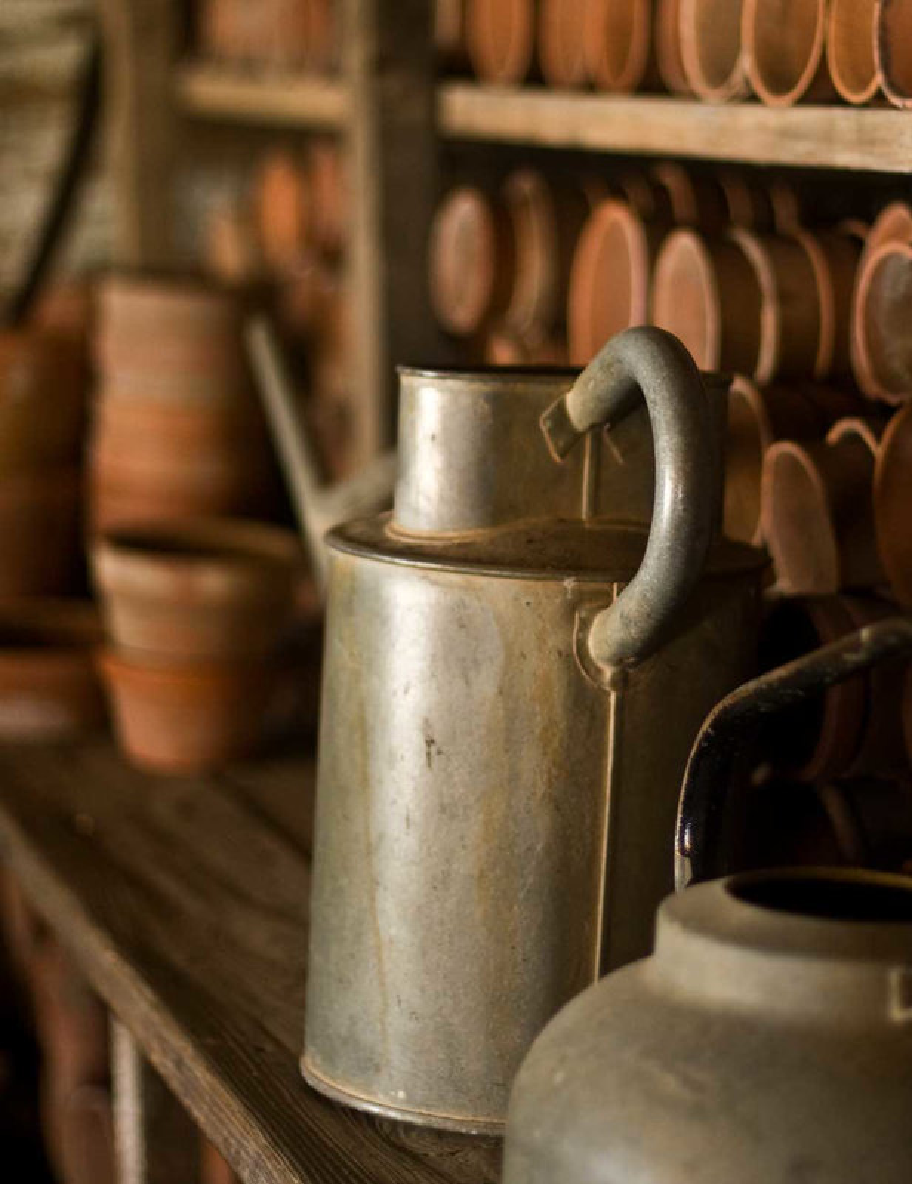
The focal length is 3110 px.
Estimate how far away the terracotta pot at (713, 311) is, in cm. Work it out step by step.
Edges: (706, 237), (706, 371)
True span ≈ 9.1 cm
Apparent span = 371 - 237 = 134 px
Depth = focal length · true span / apparent span = 3110 · 9.1 / 134 = 211.2 cm
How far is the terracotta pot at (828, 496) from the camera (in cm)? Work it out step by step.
Edges: (838, 423), (838, 592)
True span ≈ 10.9 cm
Apparent span = 592 - 423 = 169 px
Depth = focal length · true span / apparent span = 3110 · 10.9 / 169 = 200.6 cm
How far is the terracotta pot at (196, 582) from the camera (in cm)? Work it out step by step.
Edges: (94, 588), (297, 580)
True span ≈ 16.3 cm
Apparent span = √((297 - 94)² + (588 - 580)²) = 203 px
Depth = focal length · true span / apparent span = 3110 · 16.3 / 203 = 249.7 cm
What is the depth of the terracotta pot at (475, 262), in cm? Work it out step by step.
Edges: (469, 185), (469, 340)
True span ≈ 12.4 cm
Apparent span = 340 - 185 = 155 px
Depth = focal length · true span / apparent span = 3110 · 12.4 / 155 = 248.8 cm
